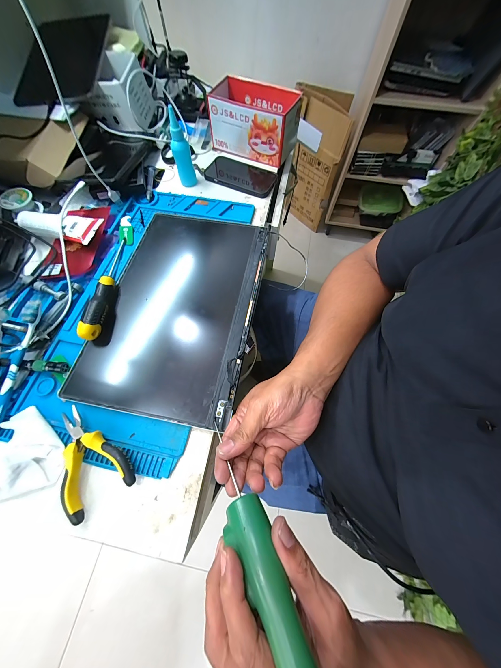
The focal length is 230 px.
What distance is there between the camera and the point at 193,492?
263 mm

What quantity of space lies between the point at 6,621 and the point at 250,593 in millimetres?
1336

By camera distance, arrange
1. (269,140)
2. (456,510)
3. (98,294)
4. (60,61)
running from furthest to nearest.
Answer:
(60,61)
(269,140)
(98,294)
(456,510)

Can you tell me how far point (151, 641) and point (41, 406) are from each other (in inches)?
40.44

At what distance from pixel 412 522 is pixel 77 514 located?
33.4 centimetres

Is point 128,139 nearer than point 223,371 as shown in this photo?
No

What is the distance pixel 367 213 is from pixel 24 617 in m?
2.237

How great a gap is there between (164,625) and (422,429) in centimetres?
116.8

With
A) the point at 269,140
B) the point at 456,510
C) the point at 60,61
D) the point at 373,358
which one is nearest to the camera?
the point at 456,510

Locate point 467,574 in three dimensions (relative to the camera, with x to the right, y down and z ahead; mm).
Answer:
(157, 173, 163)

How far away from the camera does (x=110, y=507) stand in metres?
0.256

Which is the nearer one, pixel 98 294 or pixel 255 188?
pixel 98 294

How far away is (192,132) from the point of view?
57.8 centimetres

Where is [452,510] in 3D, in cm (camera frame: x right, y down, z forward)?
(15.5, 13.5, 17.4)

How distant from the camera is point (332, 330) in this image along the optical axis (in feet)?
0.975

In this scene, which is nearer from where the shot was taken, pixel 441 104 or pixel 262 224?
pixel 262 224

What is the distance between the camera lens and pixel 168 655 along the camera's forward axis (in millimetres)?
740

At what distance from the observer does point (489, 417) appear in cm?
16.0

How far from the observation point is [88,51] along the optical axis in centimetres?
60.7

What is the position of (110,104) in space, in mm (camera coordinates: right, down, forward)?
(-316, -516, 511)

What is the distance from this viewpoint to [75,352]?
328mm

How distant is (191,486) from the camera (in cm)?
26.5

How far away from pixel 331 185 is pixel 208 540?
167.6 centimetres
